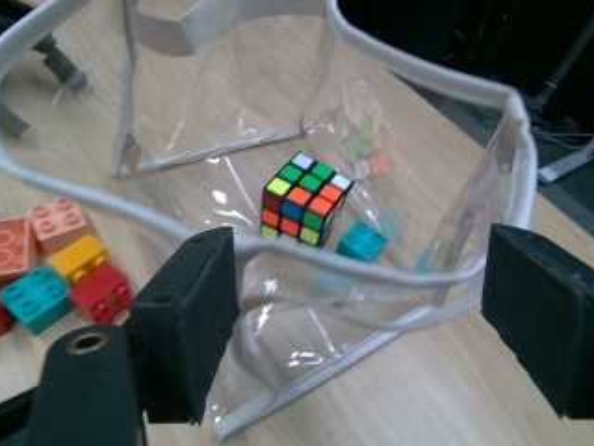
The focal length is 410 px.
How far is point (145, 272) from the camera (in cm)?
31.0
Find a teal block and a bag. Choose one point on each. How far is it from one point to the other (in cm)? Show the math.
Teal block: at (36, 300), depth ~ 25.9 cm
Bag: at (218, 86), depth ~ 48.3 cm
Offset in the image plane ~ 22.1 cm
Depth offset = 48.3 - 25.9 = 22.4 cm
Straight-line distance = sqrt(offset in the image plane**2 + depth offset**2) = sqrt(22.1**2 + 22.4**2) = 31.5 cm
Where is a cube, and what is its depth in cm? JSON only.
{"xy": [303, 197], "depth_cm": 31.6}
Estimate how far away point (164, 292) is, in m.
0.067
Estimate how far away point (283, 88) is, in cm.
51.0
